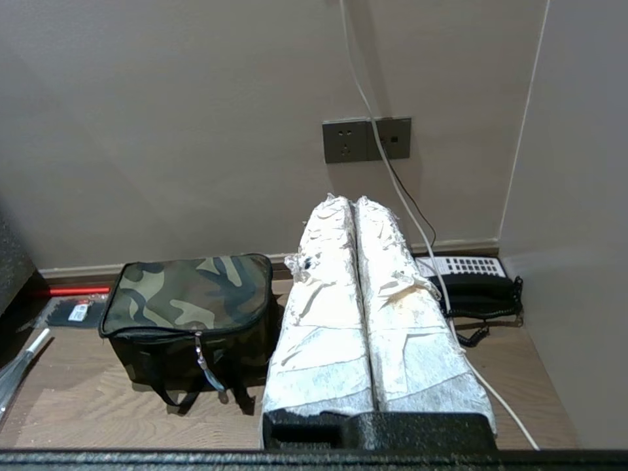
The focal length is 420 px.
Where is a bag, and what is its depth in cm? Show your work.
Location: (190, 324)
Edge pixels: (188, 408), (191, 260)
Span in the image = √((191 − 188)² + (408 − 260)²) = 148 px
Actual span ≈ 29.1 cm
Depth = focal length × actual span / span in the image = 420 × 29.1 / 148 = 82.6 cm
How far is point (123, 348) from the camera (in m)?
0.784
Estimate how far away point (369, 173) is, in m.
0.893
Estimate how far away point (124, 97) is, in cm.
79.3
